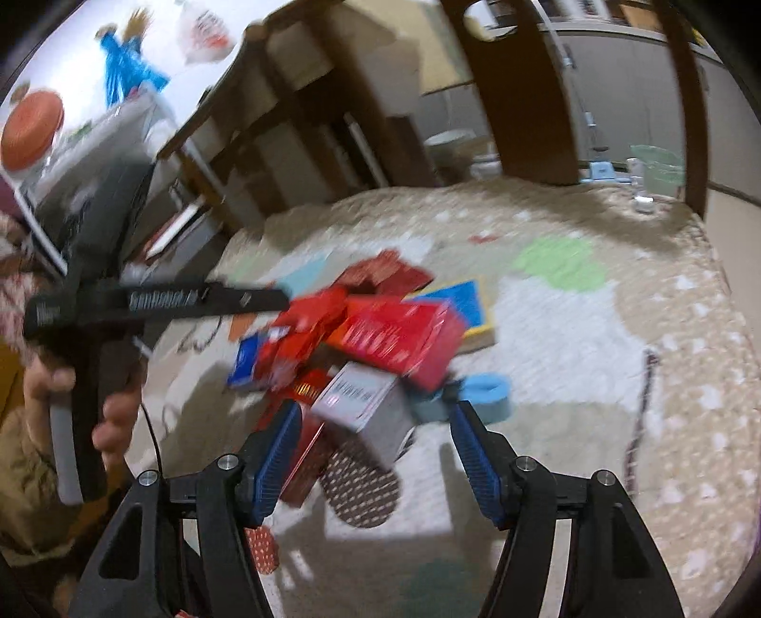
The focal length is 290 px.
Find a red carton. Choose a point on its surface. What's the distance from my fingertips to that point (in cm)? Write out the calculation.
Where the fingertips would meet: at (377, 408), depth ≈ 12.9 cm
Red carton: at (404, 333), depth ≈ 14.7 cm
Forward = object depth - fingertip depth = 14.7 - 12.9 = 1.8 cm
Right of the fingertips ≈ 1.4 cm
Down from the fingertips ≈ -3.4 cm
Distance = sqrt(forward^2 + right^2 + down^2) = sqrt(1.8^2 + 1.4^2 + (-3.4)^2) = 4.1 cm
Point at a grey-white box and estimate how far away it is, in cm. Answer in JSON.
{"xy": [361, 404], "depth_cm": 14.0}
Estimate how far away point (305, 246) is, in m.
0.455
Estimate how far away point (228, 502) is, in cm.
5.8
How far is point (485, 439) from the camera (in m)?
0.087
